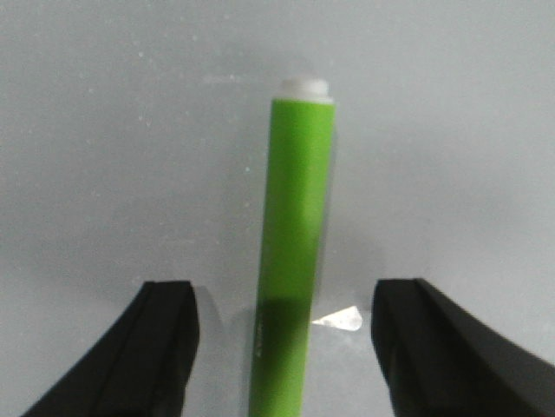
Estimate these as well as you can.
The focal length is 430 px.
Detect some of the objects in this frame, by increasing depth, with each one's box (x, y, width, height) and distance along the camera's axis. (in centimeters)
- green marker: [249, 78, 86, 339], 10.5 cm
- small white scrap: [312, 306, 50, 26], 12.4 cm

